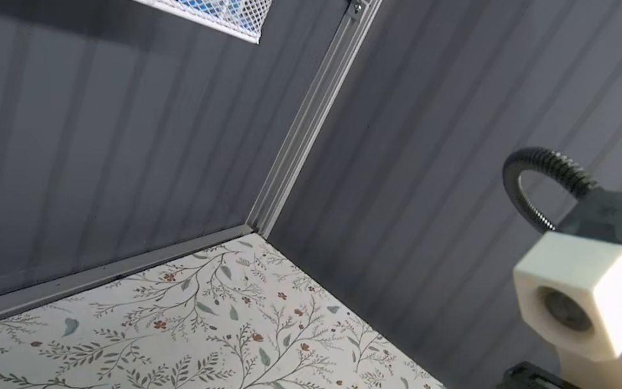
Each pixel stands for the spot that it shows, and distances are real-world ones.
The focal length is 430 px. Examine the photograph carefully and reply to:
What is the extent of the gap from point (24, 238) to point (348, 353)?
435mm

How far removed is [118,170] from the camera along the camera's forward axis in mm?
584

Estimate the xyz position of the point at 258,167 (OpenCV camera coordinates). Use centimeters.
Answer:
(-8.6, -4.0, 84.5)

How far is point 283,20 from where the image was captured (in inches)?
26.19

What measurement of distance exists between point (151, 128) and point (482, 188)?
501mm

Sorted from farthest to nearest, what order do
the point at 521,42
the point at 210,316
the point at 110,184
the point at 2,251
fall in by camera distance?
the point at 521,42, the point at 210,316, the point at 110,184, the point at 2,251

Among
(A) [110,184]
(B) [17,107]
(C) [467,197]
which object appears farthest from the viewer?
(C) [467,197]

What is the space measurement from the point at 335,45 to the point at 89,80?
0.423m

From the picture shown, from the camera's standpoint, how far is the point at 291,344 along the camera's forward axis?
2.122 ft

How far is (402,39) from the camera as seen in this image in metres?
0.761

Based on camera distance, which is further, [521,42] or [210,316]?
[521,42]

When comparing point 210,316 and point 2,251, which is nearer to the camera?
point 2,251

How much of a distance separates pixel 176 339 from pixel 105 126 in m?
0.241

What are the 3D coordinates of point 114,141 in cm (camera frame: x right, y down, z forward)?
(-21.0, -4.9, 55.3)

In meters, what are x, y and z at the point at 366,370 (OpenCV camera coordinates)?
(0.091, 0.266, 0.666)

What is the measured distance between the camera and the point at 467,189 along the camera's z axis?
0.731 m

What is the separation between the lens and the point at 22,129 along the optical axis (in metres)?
0.466

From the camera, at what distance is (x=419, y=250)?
785 mm

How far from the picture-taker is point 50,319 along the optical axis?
51.7 centimetres

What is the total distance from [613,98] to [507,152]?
0.172 meters

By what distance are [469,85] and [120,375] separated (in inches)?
24.58

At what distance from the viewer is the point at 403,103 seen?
772 millimetres

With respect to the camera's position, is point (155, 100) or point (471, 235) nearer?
point (155, 100)
